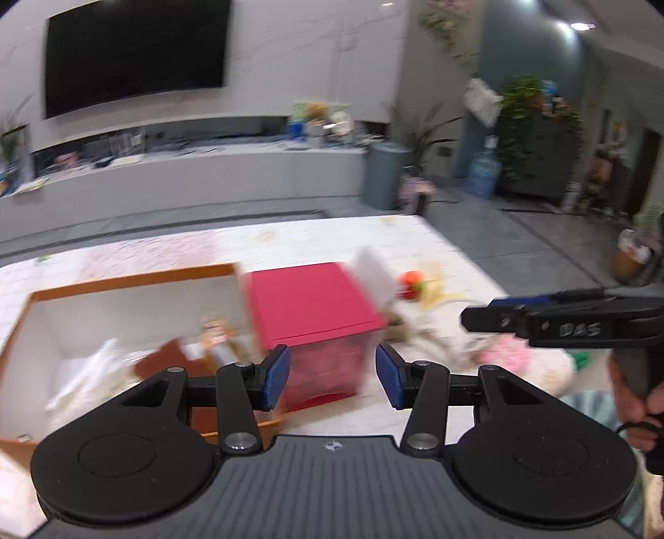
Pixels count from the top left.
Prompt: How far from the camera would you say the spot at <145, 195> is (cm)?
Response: About 148 cm.

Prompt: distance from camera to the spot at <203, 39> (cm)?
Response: The camera is 121 cm from the spot at <203, 39>.

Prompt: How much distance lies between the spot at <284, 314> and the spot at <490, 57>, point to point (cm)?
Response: Somewhere around 283 cm.

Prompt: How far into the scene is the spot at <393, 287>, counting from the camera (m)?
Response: Estimated at 0.34 m.

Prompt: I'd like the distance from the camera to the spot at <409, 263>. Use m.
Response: Roughly 0.61 m from the viewpoint.

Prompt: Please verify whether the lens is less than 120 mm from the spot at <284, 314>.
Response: No.

